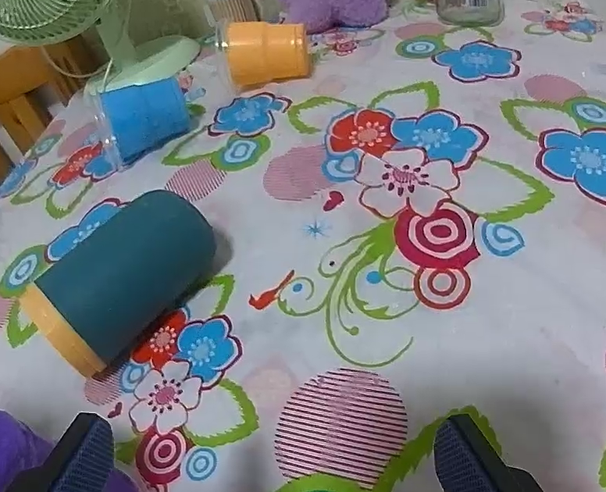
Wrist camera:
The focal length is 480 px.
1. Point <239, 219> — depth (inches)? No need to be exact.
12
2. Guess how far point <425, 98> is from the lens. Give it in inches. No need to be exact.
15
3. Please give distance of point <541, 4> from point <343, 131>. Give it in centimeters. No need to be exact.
36
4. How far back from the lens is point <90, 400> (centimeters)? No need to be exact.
24
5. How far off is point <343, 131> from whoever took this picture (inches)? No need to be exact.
14
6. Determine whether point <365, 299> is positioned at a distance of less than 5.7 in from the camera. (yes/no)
No.
